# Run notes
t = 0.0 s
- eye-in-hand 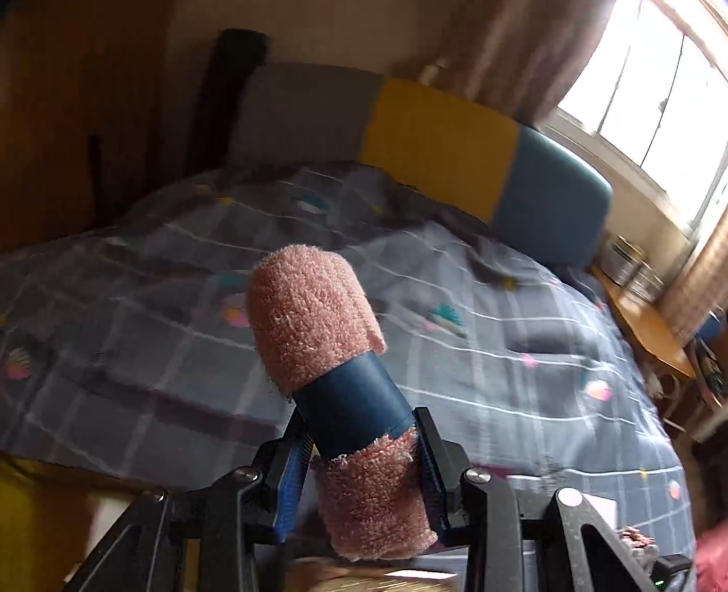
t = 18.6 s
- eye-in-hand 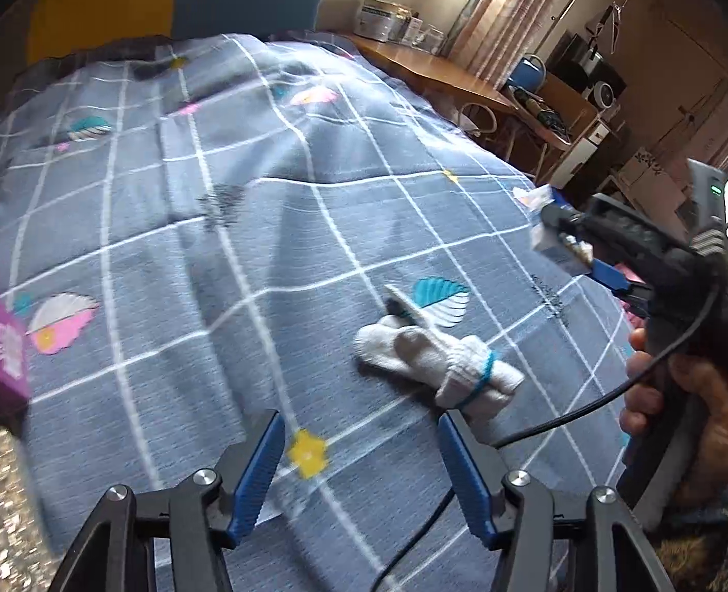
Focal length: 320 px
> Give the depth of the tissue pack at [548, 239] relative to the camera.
About 7.7 inches.
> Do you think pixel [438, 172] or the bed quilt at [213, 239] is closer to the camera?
That would be the bed quilt at [213, 239].
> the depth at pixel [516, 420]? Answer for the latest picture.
Estimated at 9.1 inches.
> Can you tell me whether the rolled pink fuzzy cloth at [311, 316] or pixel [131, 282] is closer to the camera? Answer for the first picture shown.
The rolled pink fuzzy cloth at [311, 316] is the nearer one.
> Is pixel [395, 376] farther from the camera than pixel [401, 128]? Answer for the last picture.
No.
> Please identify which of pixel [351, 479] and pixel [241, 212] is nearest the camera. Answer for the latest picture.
Closer: pixel [351, 479]
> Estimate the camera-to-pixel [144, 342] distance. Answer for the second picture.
I'd say 6.8 inches.
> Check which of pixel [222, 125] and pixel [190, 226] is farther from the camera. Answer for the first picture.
pixel [222, 125]
